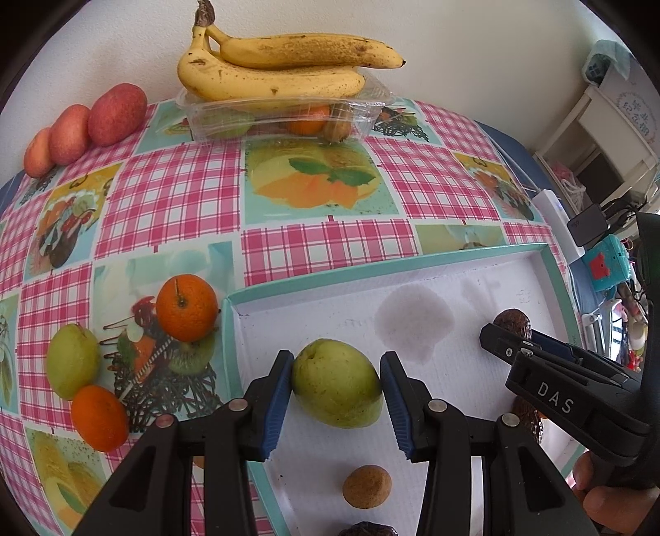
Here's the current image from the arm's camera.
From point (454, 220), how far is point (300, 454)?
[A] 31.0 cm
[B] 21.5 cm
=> [B]
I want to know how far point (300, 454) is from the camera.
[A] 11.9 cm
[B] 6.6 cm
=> [A]
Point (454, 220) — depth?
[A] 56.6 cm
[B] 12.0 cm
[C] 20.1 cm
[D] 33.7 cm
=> [C]
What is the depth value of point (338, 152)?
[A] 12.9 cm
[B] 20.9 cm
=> [B]
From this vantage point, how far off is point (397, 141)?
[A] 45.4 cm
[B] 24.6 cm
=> [B]
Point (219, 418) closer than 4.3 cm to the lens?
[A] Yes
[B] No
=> [B]
